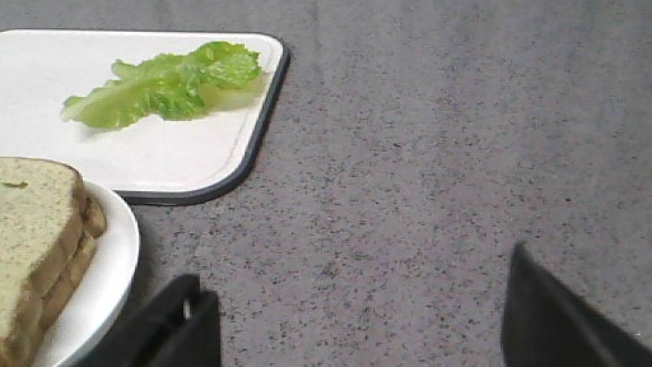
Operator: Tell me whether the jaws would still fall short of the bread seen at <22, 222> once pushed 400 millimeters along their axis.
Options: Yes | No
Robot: No
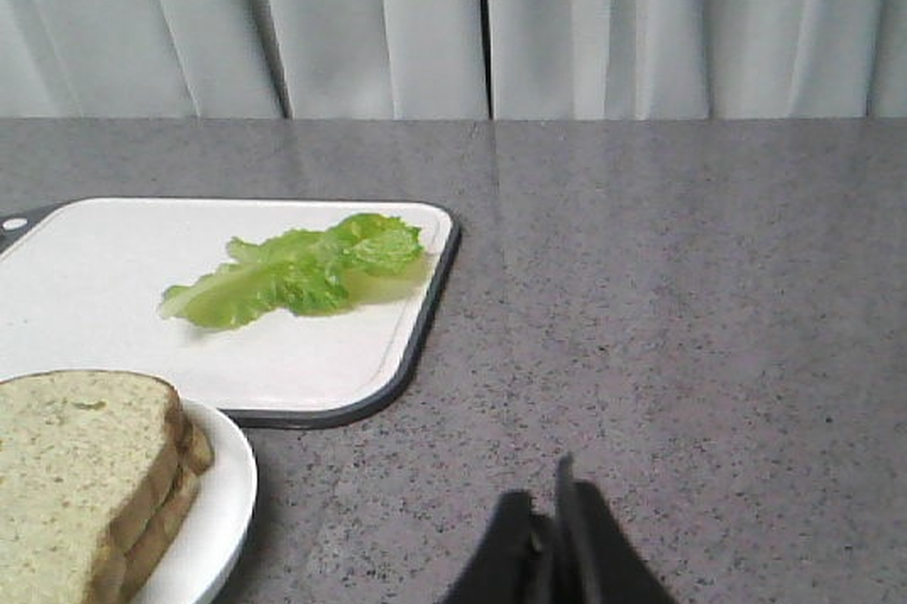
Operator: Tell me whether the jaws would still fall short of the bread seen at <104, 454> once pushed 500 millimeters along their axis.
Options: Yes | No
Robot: No
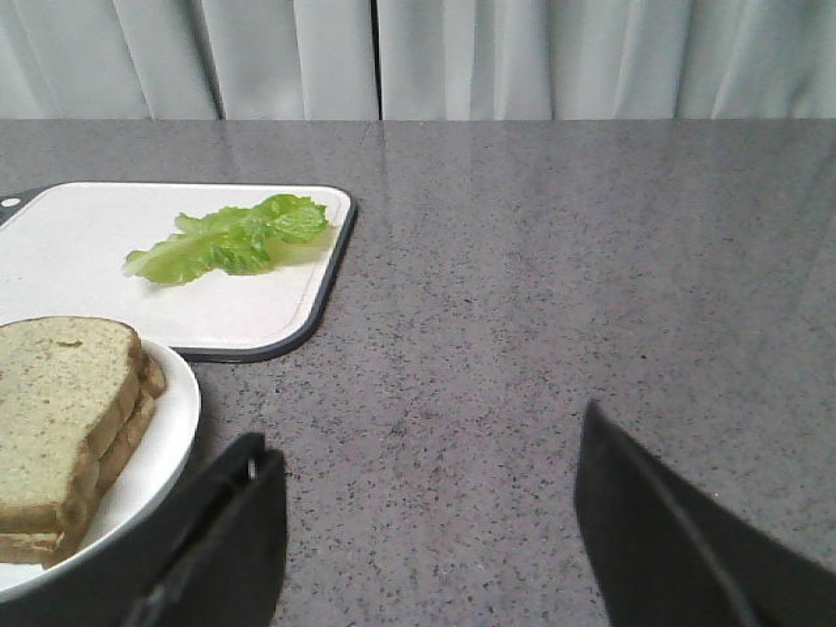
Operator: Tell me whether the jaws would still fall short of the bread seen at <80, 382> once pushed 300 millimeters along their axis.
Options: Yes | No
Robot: No
